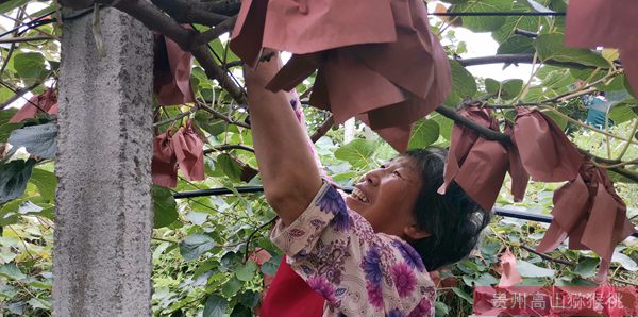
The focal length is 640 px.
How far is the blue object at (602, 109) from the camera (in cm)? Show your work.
Edges: (585, 100), (626, 99)
True size ~ 6.4 cm
Size in the image = sqrt((626 - 585)**2 + (100 - 99)**2) = 41 px
Distance = focal length * true size / size in the image = 640 * 6.4 / 41 = 99.9 cm
